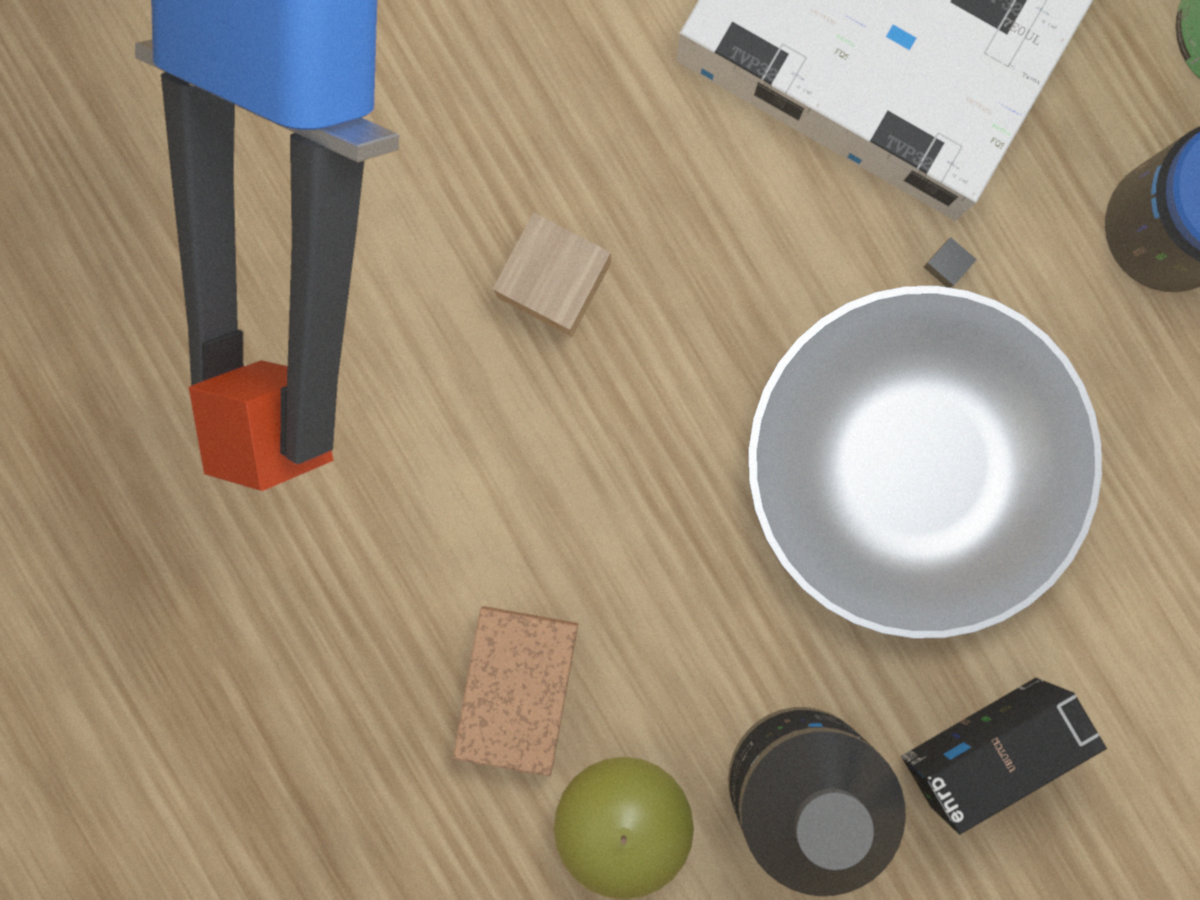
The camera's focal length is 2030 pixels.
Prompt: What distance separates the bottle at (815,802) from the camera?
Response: 795 millimeters

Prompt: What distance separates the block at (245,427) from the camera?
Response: 720 millimeters

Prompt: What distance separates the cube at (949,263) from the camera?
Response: 939 millimeters

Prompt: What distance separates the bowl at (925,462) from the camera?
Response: 948 millimeters

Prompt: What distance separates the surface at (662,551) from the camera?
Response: 952 millimeters

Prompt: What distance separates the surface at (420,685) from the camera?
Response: 952 millimeters

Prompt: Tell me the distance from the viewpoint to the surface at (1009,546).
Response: 938 millimeters

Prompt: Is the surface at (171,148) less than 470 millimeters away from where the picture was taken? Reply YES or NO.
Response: NO

